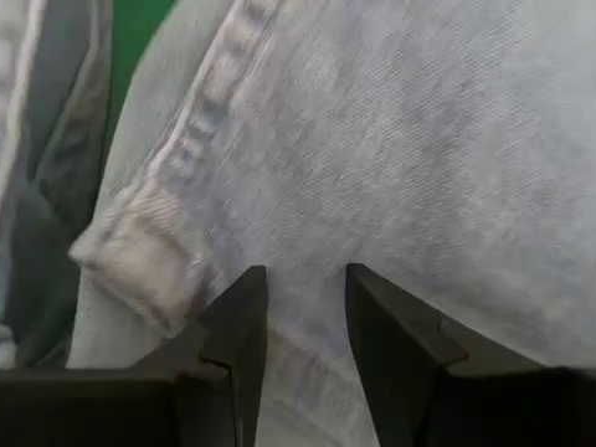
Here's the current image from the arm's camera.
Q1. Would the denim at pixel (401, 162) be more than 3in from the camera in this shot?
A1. Yes.

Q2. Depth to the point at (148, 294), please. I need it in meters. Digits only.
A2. 0.099

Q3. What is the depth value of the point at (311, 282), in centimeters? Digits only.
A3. 11.1

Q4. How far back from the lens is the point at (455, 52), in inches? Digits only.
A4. 4.3

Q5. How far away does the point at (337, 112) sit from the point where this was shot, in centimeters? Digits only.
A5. 10.6

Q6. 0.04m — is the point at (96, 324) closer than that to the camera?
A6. No.

